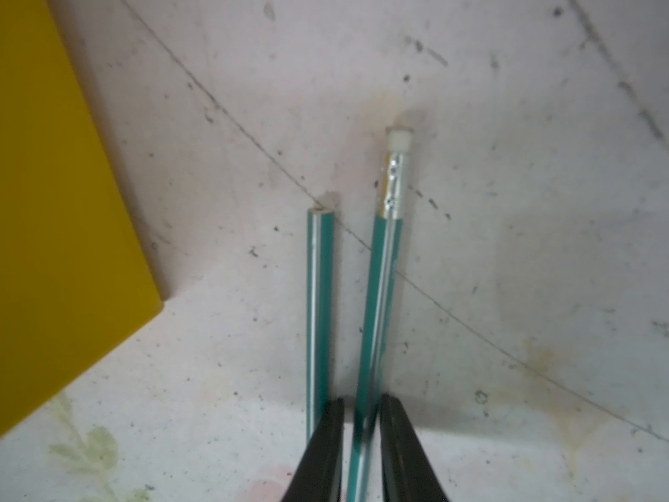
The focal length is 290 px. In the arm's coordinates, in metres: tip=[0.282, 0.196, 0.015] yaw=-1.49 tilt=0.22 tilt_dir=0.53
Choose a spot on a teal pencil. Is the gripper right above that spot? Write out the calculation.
Teal pencil: pixel (395, 181)
Spot straight below the gripper: (360, 415)
Offset right in the image: about 0.009 m
Offset up in the image: about 0.071 m
Image right, in the arm's axes = (cos(yaw), sin(yaw)) = (cos(-1.49), sin(-1.49)) = (0.081, -0.997)
Image up, in the arm's axes = (-sin(yaw), cos(yaw)) = (0.997, 0.081)
Move = offset right * image right + offset up * image up = 0.009 * (0.081, -0.997) + 0.071 * (0.997, 0.081) = (0.072, -0.003) m
New position = tip + move = (0.282, 0.196) + (0.072, -0.003) = (0.354, 0.193) m
Distance to move = sqrt(0.072^2 + (-0.003)^2) = 0.072 m
Lined up (within 0.02 m)? 0.072 >= 0.02, so no
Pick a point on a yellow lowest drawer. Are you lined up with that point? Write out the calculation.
Yellow lowest drawer: pixel (55, 292)
Spot straight below the gripper: (360, 415)
Offset right in the image: about -0.065 m
Offset up in the image: about 0.048 m
Image right, in the arm's axes = (cos(yaw), sin(yaw)) = (cos(-1.49), sin(-1.49)) = (0.081, -0.997)
Image up, in the arm's axes = (-sin(yaw), cos(yaw)) = (0.997, 0.081)
Move = offset right * image right + offset up * image up = -0.065 * (0.081, -0.997) + 0.048 * (0.997, 0.081) = (0.043, 0.069) m
New position = tip + move = (0.282, 0.196) + (0.043, 0.069) = (0.325, 0.265) m
Distance to move = sqrt(0.043^2 + 0.069^2) = 0.081 m
Lined up (within 0.02 m)? 0.081 >= 0.02, so no
